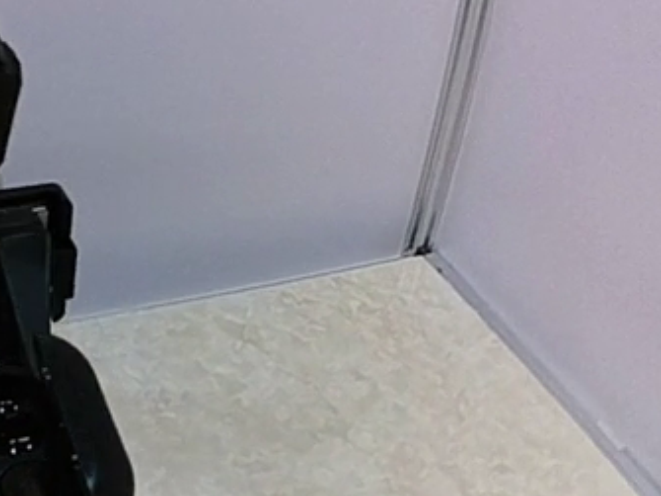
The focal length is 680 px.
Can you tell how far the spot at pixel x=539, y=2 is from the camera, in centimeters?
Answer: The camera is 70.0 centimeters from the spot at pixel x=539, y=2.
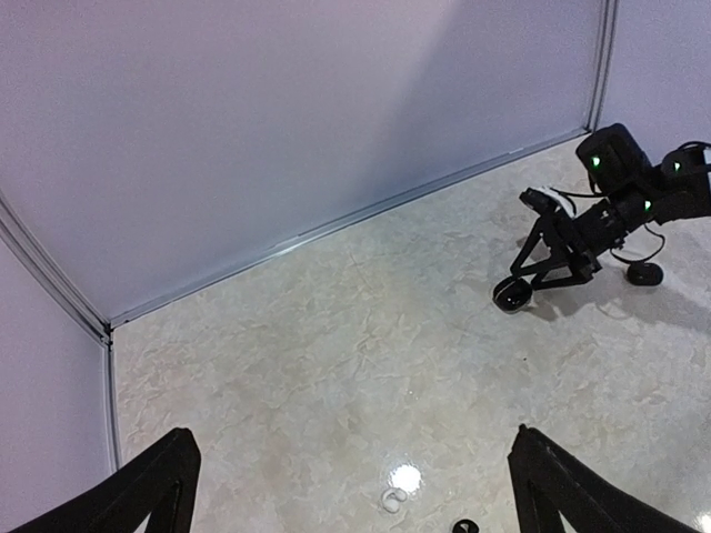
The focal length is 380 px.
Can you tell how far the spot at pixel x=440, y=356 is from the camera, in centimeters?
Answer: The camera is 45.5 centimeters from the spot at pixel x=440, y=356.
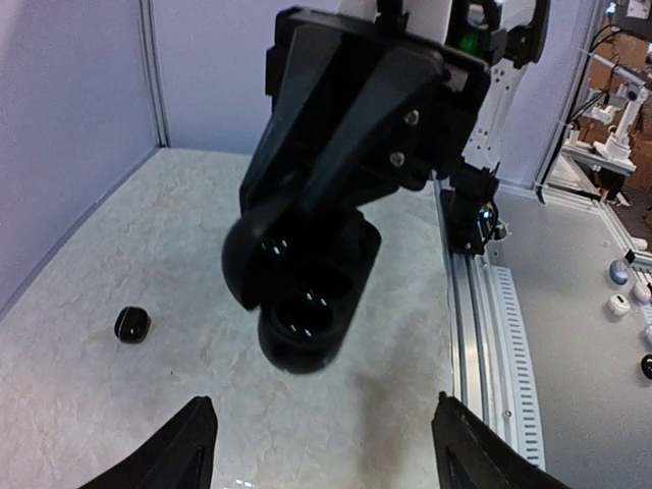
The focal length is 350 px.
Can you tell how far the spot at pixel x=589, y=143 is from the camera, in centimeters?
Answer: The camera is 109.0 centimeters from the spot at pixel x=589, y=143.
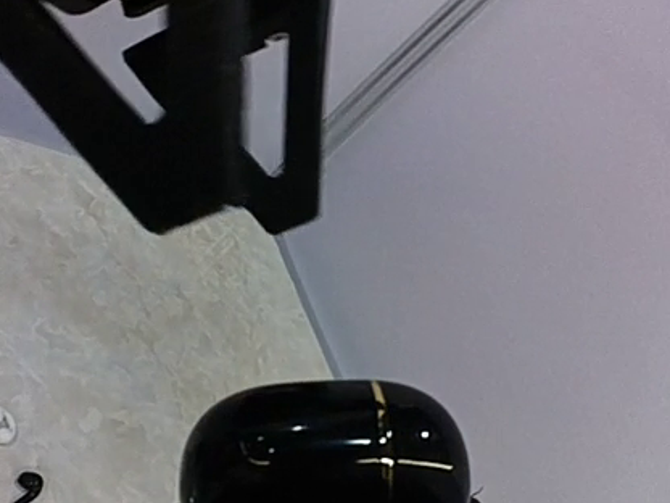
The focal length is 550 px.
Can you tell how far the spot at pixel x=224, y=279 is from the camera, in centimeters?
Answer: The camera is 63.5 centimeters from the spot at pixel x=224, y=279.
